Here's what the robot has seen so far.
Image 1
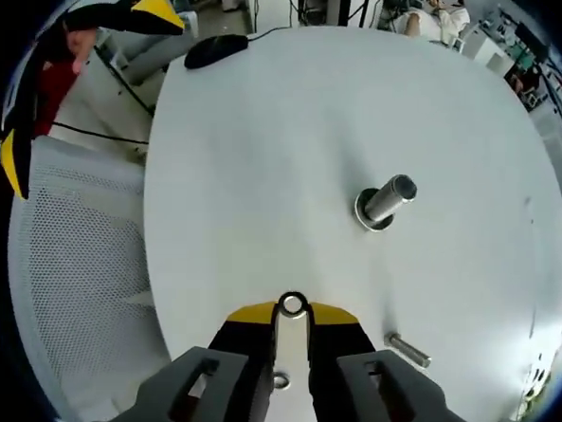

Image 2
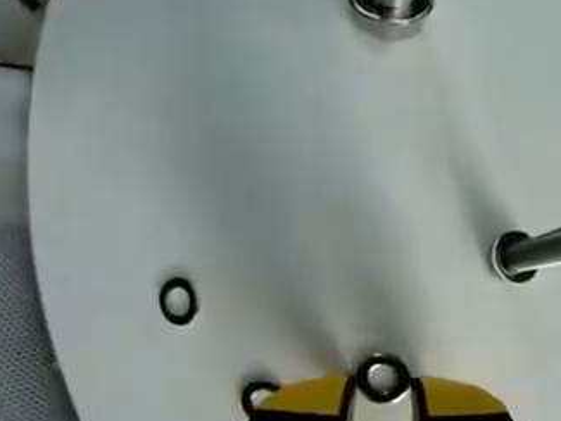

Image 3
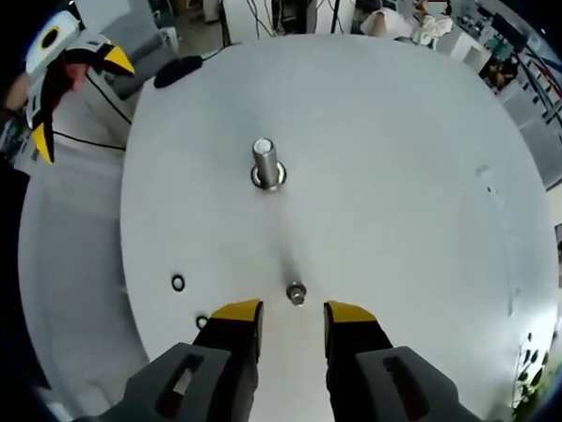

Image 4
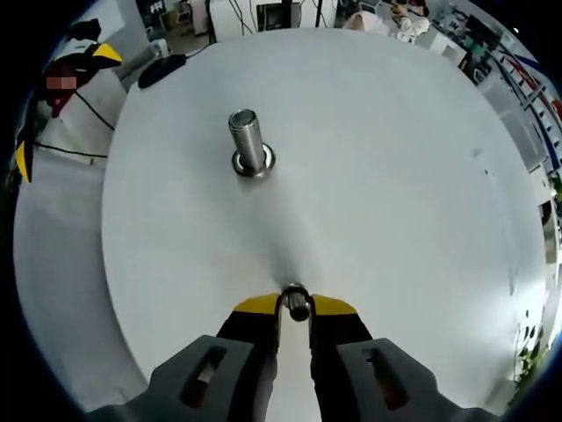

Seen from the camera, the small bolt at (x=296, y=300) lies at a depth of 12.1 centimeters.
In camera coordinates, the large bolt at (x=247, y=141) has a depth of 11.3 centimeters.
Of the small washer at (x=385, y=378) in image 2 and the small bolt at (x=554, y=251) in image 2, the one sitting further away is the small washer.
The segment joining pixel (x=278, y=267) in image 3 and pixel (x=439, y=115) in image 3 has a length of 38.5 centimeters.
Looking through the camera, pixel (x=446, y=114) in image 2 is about 13.2 centimeters away.
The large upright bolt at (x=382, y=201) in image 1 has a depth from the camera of 12.0 centimeters.
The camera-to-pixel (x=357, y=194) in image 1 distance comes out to 17.2 centimeters.
